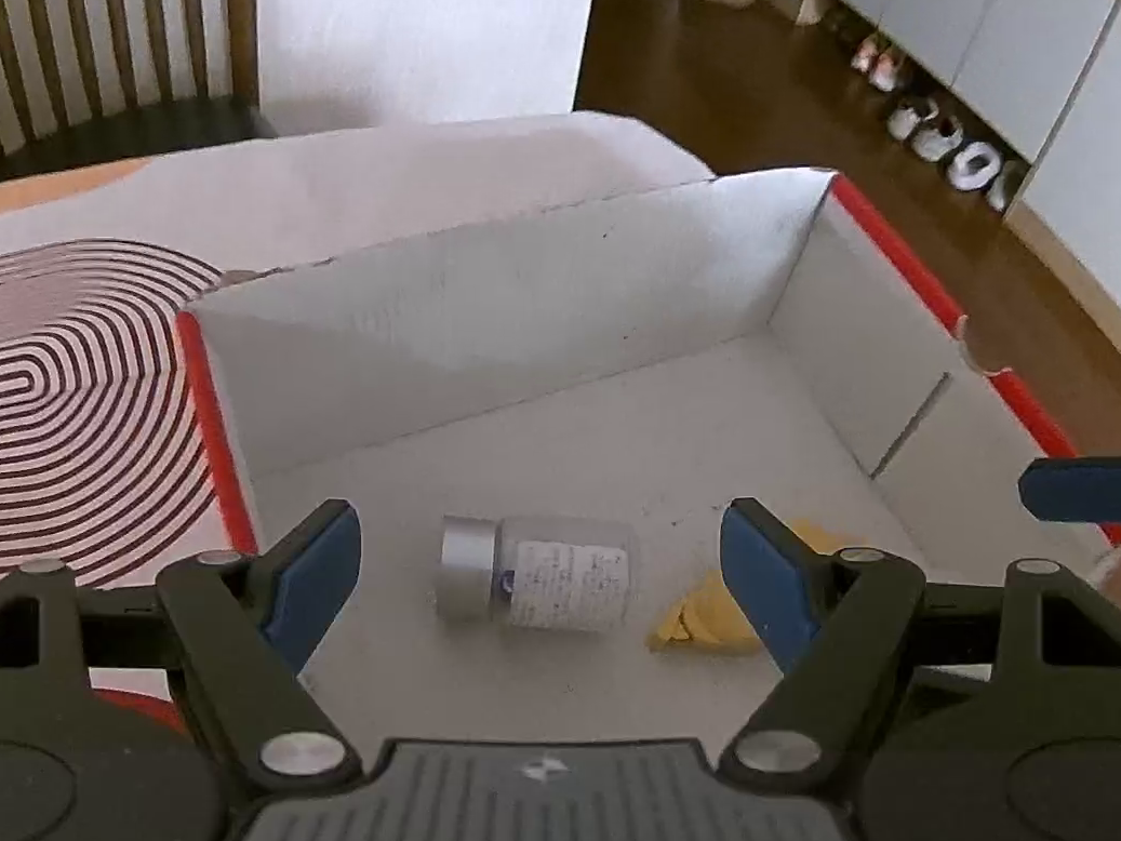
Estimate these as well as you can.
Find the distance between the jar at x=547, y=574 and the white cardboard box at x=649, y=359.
around 0.14 m
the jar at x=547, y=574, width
around 0.04 m
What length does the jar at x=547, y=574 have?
around 0.07 m
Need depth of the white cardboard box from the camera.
around 0.39 m
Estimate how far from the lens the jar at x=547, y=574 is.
around 0.28 m
